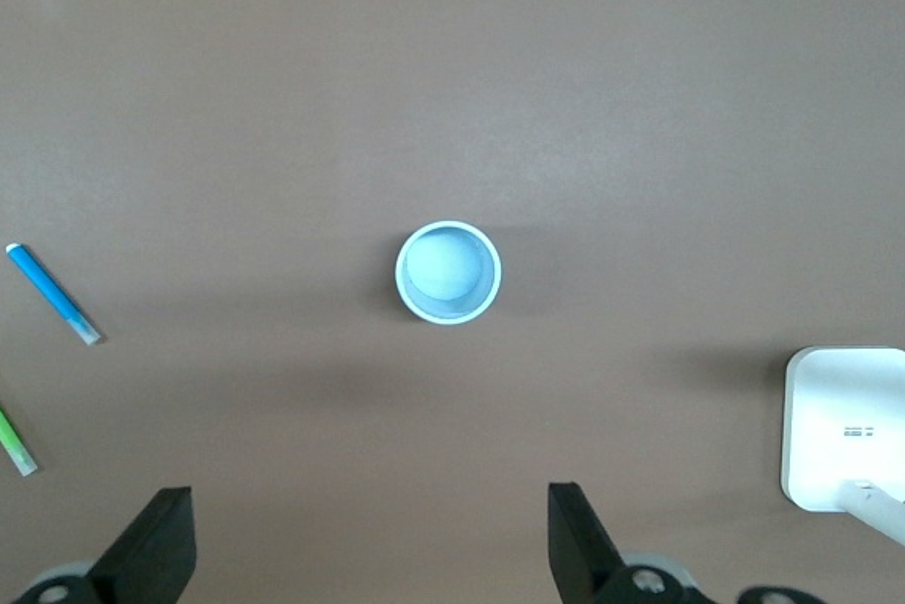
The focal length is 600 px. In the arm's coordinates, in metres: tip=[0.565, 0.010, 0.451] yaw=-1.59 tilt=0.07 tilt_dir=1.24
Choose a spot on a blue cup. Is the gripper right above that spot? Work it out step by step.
Blue cup: pixel (447, 274)
Spot straight below the gripper: (424, 306)
Gap right in the image: about 0.020 m
Gap up in the image: about 0.020 m
Image right, in the arm's axes = (cos(yaw), sin(yaw)) = (cos(-1.59), sin(-1.59)) = (-0.019, -1.000)
Image up, in the arm's axes = (-sin(yaw), cos(yaw)) = (1.000, -0.019)
Move = gap right * image right + gap up * image up = 0.020 * (-0.019, -1.000) + 0.020 * (1.000, -0.019) = (0.020, -0.020) m
Goal = tip + move = (0.565, 0.010) + (0.020, -0.020) = (0.585, -0.010) m
Distance to move = sqrt(0.020^2 + (-0.020)^2) = 0.028 m
Lined up (within 0.02 m)? 0.028 >= 0.02, so no
